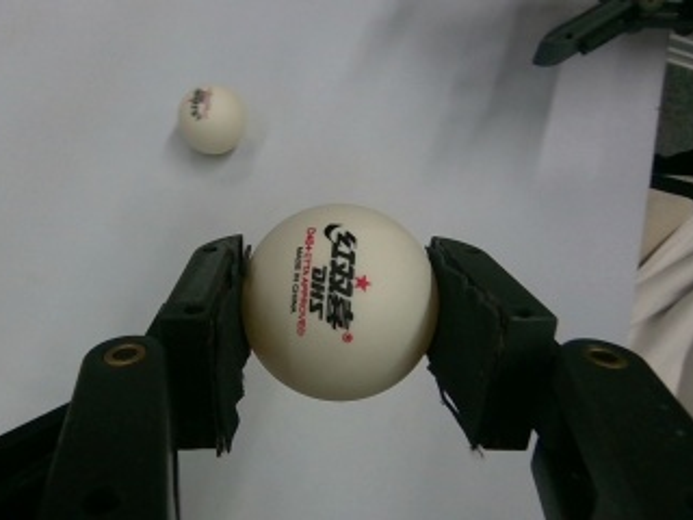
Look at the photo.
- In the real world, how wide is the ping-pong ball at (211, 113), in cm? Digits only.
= 4
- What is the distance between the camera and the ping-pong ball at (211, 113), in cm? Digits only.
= 26
